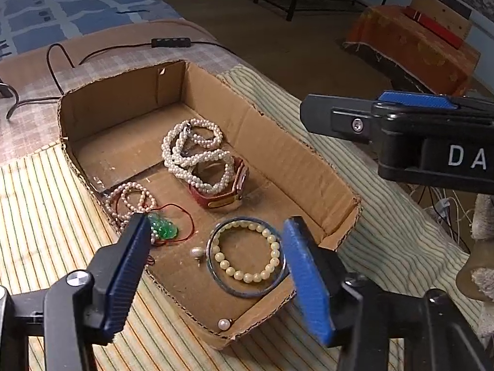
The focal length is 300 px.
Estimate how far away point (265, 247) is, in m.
0.248
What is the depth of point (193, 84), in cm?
35.0
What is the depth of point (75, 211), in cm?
24.9
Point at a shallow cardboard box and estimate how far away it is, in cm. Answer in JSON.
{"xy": [116, 122], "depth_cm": 32.7}
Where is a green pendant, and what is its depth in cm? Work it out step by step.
Position in the image: (164, 227)
Endpoints: (154, 212), (172, 239)
Apparent size = sqrt((172 - 154)^2 + (239 - 212)^2) = 32 px
True size ≈ 2.8 cm
Depth = focal length * true size / apparent size = 300 * 2.8 / 32 = 26.2 cm
